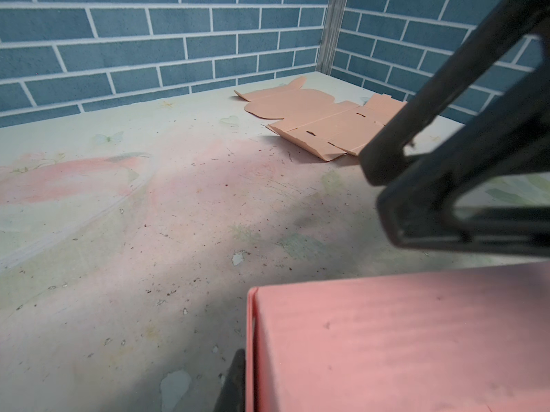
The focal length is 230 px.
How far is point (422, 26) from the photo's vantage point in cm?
57.1

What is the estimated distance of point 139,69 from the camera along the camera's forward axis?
0.452m

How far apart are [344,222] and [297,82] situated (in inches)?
17.66

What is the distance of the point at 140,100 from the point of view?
0.476m

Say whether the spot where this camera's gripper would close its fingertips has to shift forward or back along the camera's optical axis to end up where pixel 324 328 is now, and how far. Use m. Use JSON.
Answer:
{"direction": "back", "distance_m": 0.026}

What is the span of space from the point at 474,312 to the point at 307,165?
0.279 metres

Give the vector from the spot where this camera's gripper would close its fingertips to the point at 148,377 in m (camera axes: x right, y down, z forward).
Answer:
(-0.072, 0.044, 0.044)

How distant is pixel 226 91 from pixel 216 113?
0.377ft

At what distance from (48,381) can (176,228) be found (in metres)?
0.136

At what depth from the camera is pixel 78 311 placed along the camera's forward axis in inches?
6.17

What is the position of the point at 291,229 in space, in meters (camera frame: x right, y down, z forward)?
(0.016, 0.024, 0.243)

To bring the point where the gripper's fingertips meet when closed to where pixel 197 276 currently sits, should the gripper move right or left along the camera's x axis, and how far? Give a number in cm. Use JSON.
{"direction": "left", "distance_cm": 5.9}

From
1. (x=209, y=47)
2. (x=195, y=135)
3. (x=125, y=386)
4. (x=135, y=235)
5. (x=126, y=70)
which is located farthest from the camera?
(x=209, y=47)

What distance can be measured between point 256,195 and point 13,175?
29.7cm

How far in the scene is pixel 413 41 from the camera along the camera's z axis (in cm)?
59.1

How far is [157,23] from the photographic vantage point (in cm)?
43.7

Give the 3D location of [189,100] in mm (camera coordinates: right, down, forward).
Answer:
(-178, -200, 476)

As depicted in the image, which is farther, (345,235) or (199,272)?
(345,235)

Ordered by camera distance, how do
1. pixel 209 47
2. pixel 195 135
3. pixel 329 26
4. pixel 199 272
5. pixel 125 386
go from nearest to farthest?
pixel 125 386 < pixel 199 272 < pixel 195 135 < pixel 209 47 < pixel 329 26

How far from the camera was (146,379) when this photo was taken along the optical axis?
0.133 m

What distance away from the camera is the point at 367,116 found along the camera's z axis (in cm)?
48.5

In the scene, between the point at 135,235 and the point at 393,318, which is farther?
the point at 135,235

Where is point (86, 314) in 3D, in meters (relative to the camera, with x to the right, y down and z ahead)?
(-0.141, 0.076, 0.156)

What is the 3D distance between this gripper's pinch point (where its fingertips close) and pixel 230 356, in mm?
74

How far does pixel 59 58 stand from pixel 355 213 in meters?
0.511

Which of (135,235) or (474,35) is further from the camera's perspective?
(135,235)

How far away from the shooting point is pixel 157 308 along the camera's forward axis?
0.544ft
